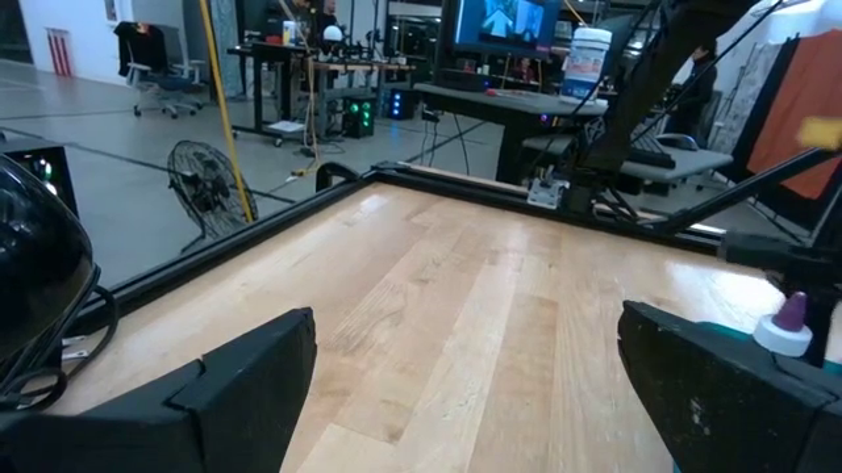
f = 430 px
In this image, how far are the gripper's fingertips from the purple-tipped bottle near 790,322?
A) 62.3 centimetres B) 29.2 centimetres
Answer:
B) 29.2 centimetres
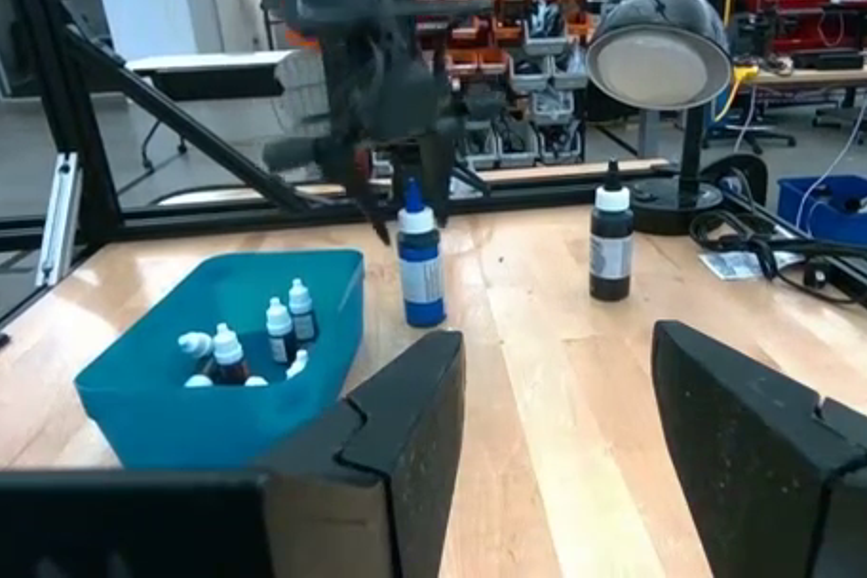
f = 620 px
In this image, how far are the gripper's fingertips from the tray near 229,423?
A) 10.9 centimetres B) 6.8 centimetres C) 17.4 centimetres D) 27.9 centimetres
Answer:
D) 27.9 centimetres
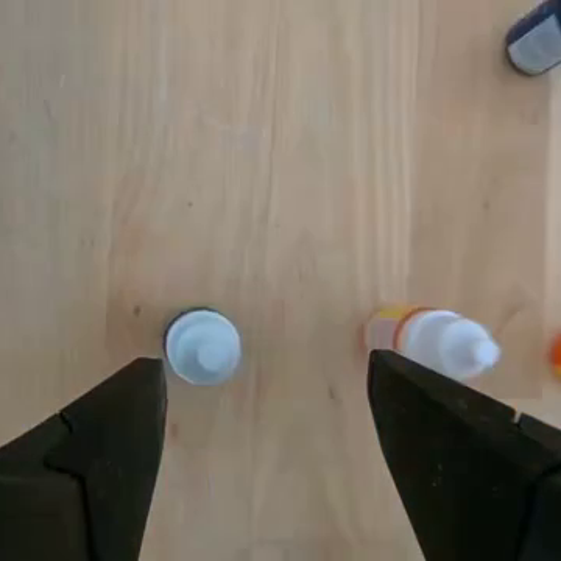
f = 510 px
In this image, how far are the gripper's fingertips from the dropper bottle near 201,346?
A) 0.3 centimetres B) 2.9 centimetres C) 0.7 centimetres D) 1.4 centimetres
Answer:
B) 2.9 centimetres
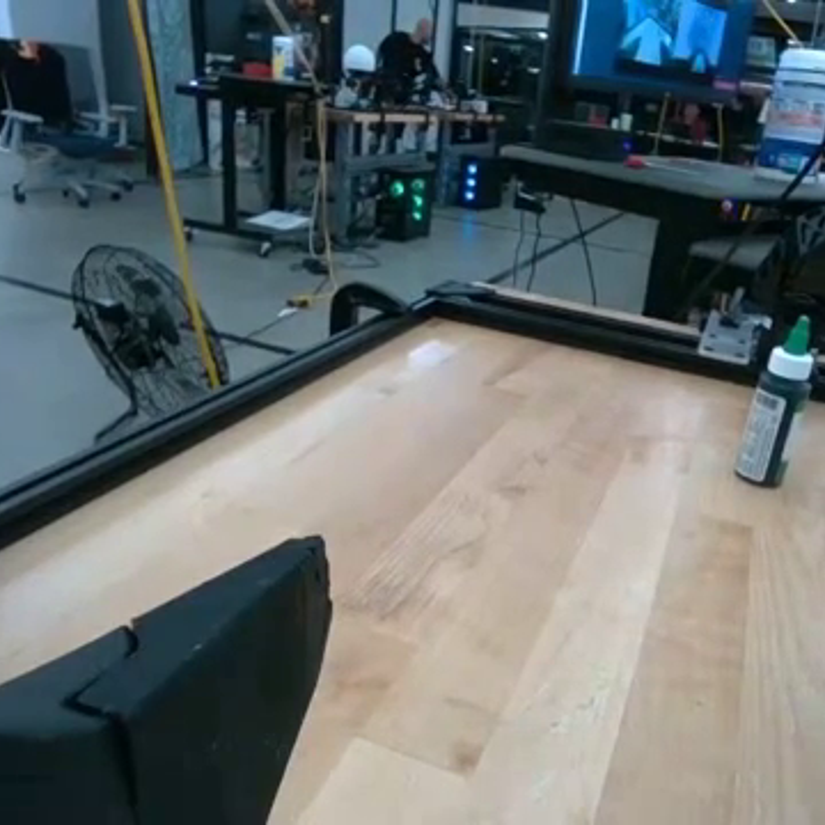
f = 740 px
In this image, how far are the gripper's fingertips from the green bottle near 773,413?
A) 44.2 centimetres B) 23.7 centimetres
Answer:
A) 44.2 centimetres
